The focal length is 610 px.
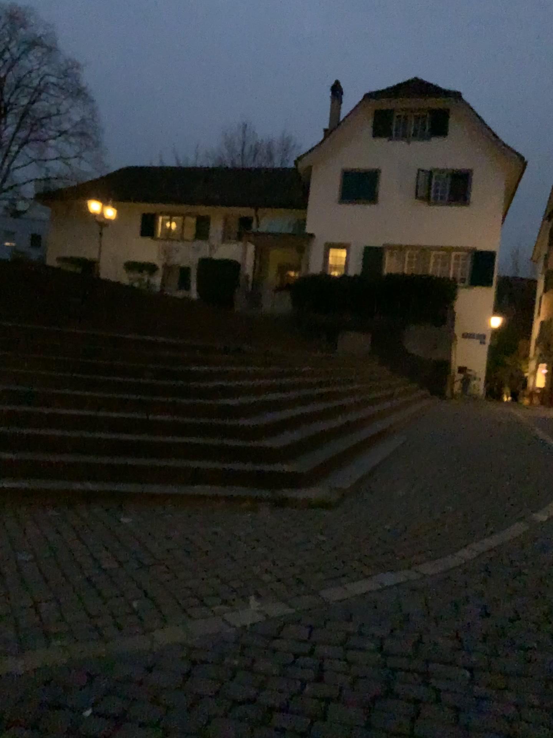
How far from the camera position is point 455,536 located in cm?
461

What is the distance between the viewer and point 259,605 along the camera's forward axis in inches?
125

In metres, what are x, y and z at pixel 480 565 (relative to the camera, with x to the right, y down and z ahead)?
(1.37, 1.35, 4.09)

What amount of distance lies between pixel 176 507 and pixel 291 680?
7.50 feet

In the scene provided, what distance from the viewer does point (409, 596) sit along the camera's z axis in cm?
343

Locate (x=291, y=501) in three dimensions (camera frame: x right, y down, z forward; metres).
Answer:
(0.13, 1.14, 4.99)

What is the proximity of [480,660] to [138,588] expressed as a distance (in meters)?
1.73

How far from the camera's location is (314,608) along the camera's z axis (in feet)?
10.5

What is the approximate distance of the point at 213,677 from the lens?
8.14 ft

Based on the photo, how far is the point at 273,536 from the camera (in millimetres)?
4219

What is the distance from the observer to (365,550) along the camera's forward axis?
163 inches

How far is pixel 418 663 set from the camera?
2691mm

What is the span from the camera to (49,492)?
15.0ft

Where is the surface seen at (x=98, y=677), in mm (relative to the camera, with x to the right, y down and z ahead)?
(-698, 1243, 2418)

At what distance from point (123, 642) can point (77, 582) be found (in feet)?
2.19
